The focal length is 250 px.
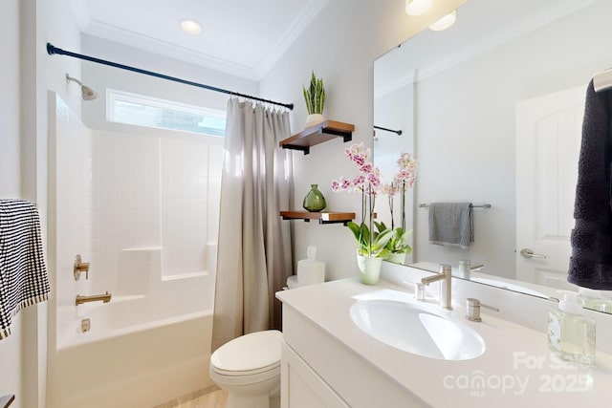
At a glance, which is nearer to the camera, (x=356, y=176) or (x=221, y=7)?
(x=356, y=176)

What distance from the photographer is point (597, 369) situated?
1.86 ft

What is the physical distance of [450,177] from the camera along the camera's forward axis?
1013 millimetres

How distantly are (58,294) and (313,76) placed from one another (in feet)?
6.13

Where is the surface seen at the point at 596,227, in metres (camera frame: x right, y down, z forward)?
(0.62, 0.05, 0.54)

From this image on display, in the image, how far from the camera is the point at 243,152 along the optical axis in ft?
5.95

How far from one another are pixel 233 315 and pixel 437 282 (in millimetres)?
1339

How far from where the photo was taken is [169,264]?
2.27m

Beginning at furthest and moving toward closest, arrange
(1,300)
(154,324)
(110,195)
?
1. (110,195)
2. (154,324)
3. (1,300)

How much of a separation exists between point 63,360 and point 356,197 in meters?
1.79

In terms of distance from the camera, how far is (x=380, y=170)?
4.04ft

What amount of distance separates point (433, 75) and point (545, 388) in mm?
1079

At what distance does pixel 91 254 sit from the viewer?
1985 millimetres

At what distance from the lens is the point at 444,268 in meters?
0.96

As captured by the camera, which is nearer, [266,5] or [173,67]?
[266,5]

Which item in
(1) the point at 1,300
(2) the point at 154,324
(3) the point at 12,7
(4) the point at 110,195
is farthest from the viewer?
(4) the point at 110,195

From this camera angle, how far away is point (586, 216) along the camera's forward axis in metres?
0.55

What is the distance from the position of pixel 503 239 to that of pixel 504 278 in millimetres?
130

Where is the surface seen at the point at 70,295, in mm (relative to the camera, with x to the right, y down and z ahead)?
(-1402, 546, 1492)

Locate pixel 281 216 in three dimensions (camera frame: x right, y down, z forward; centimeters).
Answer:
(-18, 9, 188)

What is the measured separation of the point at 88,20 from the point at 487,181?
2.71 meters

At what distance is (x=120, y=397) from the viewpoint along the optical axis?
1488mm

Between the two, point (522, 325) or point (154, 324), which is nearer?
point (522, 325)
